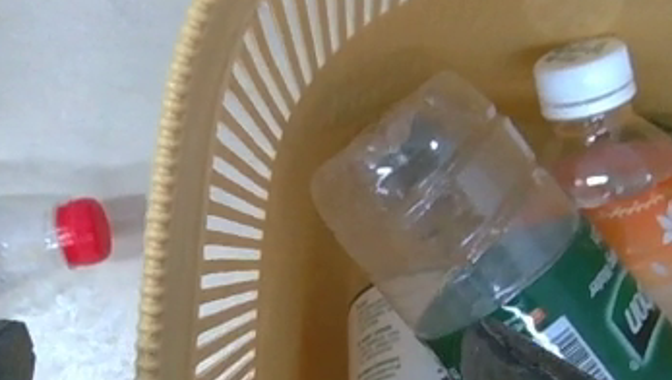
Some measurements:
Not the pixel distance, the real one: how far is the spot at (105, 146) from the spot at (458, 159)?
Roughly 244mm.
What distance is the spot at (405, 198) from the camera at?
Roughly 239mm.
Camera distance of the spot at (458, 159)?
Roughly 242mm.
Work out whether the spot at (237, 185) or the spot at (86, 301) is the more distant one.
The spot at (86, 301).
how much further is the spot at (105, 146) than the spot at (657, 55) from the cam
Roughly 141mm.
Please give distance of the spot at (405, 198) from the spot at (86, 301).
Roughly 244mm.
